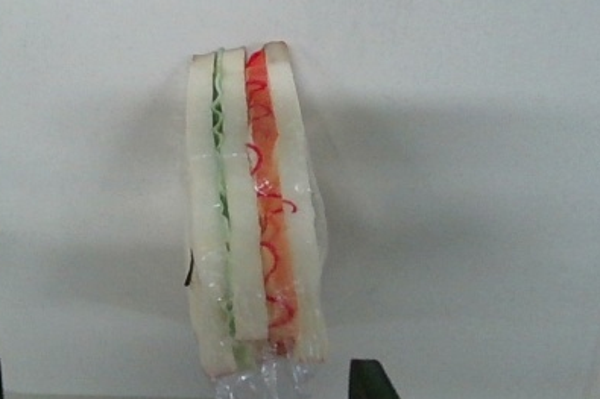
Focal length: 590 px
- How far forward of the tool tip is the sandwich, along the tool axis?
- around 0.075 m
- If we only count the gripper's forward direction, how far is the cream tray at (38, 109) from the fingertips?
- around 0.141 m
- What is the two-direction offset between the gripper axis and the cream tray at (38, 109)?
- left 0.079 m / up 0.064 m
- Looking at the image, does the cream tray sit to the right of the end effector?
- no
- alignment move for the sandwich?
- right 0.023 m / up 0.024 m
